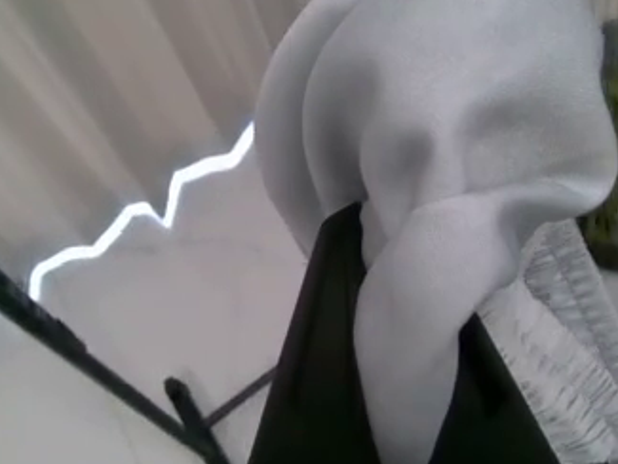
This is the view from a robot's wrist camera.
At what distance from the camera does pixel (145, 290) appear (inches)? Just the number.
56.3
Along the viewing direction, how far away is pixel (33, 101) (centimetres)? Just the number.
128.1
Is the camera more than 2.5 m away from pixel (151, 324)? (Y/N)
N
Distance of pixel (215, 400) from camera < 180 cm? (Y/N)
Y
